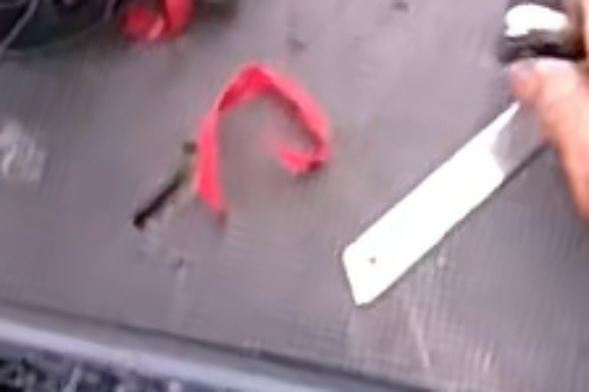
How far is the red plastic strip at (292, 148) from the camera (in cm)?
57.8
